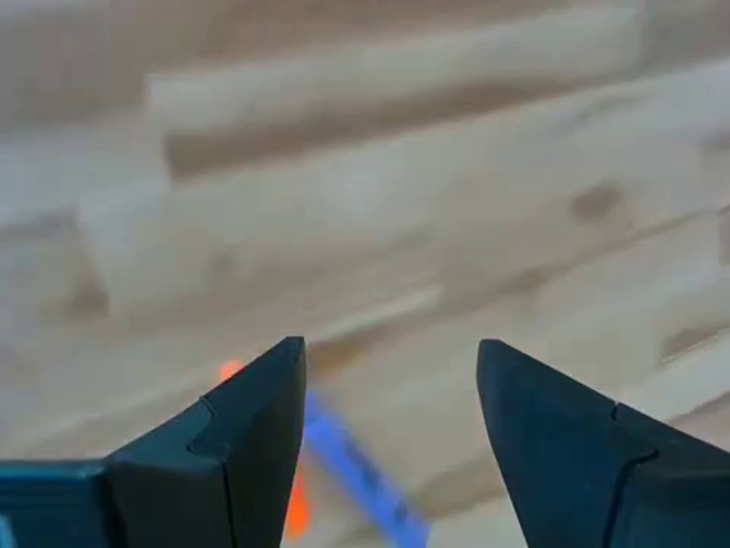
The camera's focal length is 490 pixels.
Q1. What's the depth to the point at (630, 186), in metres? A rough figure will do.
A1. Approximately 0.30 metres.

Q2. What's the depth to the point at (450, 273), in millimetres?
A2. Approximately 262 millimetres.

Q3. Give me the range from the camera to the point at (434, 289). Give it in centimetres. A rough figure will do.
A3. Approximately 26 centimetres.

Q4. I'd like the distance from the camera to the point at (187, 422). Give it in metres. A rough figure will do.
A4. Approximately 0.07 metres.

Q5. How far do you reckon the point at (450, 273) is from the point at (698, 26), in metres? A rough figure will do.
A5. Approximately 0.22 metres.

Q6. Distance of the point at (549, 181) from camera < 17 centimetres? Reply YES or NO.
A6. NO.

